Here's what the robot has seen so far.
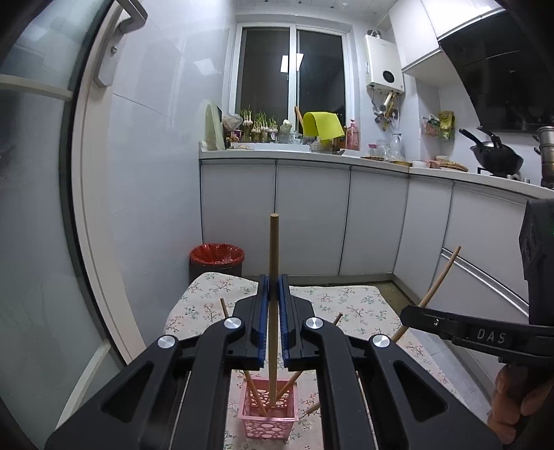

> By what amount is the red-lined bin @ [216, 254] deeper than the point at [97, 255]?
83.9 centimeters.
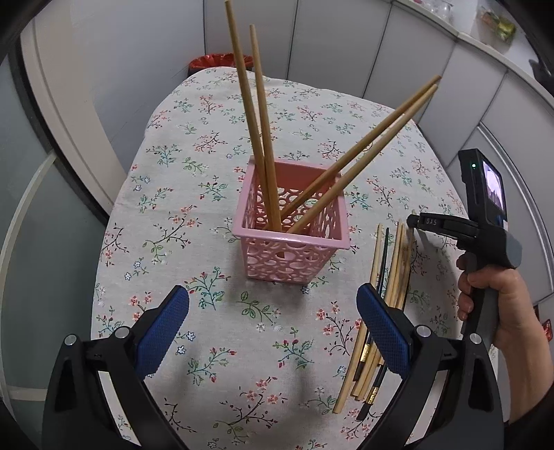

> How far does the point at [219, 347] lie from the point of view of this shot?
17.9 centimeters.
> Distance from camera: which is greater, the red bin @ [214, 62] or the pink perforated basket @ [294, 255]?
The red bin.
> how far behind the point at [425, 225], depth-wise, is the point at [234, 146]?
10.2 centimeters.
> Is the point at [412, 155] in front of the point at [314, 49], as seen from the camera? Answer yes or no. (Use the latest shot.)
Yes.
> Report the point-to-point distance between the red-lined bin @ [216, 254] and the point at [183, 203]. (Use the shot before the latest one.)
32.6 centimeters.
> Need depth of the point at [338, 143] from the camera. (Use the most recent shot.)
34.5 centimeters.
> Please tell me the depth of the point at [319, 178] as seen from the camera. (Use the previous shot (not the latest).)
108.4 centimeters.
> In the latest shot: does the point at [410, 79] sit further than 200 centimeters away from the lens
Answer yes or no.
No.
